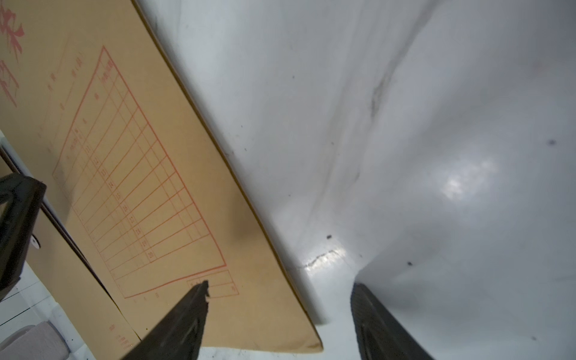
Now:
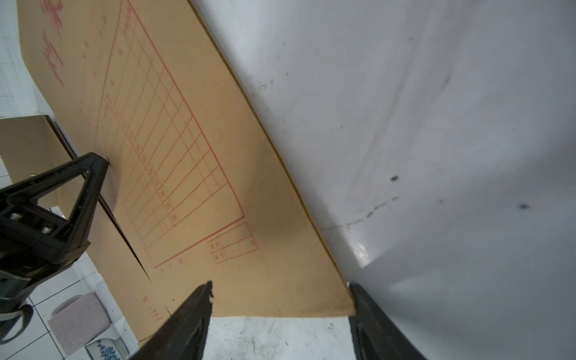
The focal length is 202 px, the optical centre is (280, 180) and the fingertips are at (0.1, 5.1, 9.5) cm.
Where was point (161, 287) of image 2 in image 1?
[132, 317]
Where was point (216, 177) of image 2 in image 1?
[198, 227]
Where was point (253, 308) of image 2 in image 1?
[233, 342]
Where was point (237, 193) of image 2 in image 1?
[219, 244]
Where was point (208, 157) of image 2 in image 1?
[190, 209]
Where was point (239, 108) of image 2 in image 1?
[222, 177]
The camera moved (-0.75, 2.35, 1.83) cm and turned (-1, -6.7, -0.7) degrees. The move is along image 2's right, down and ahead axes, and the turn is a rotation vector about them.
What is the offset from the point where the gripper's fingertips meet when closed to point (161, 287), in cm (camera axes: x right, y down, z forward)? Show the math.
Match in image 1: (132, 317)
Lens distortion: small, but non-square pixels can throw off triangulation
Depth ≈ 22.5 cm
Right of the camera ≈ -13.3 cm
Down from the camera ≈ 11.2 cm
Offset = (right, down, depth) − fingertips = (-13.3, 11.2, 22.5) − (0.1, 5.1, 9.5) = (-13.4, 6.1, 13.0) cm
Between the fingers? no
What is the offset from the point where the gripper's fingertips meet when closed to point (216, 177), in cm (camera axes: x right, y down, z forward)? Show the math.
Match in image 1: (198, 227)
Lens distortion: small, but non-square pixels can throw off triangulation
Depth ≈ 11.7 cm
Right of the camera = (x − centre x) × depth / focal length = (216 − 280) × 11.7 / 202 = -3.7 cm
Down from the camera = (y − centre y) × depth / focal length = (177 − 180) × 11.7 / 202 = -0.2 cm
Offset = (right, down, depth) − fingertips = (-3.7, -0.2, 11.7) − (0.1, 5.1, 9.5) = (-3.8, -5.3, 2.2) cm
Between the fingers? no
